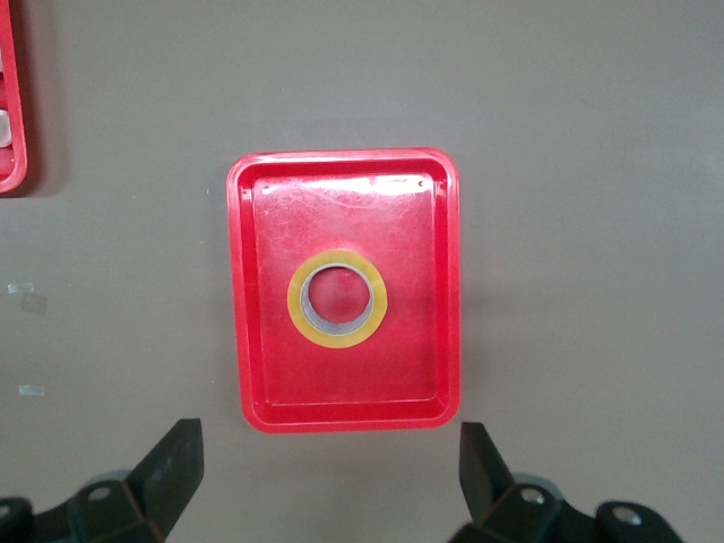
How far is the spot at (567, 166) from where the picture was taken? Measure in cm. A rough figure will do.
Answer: about 53 cm
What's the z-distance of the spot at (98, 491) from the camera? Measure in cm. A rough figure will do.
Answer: about 11 cm
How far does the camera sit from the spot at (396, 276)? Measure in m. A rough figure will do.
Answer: about 0.54 m
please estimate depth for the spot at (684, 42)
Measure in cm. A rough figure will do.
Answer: about 51 cm
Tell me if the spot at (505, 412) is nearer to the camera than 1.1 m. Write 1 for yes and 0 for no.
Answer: 1
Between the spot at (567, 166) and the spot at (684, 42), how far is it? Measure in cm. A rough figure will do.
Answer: about 19 cm
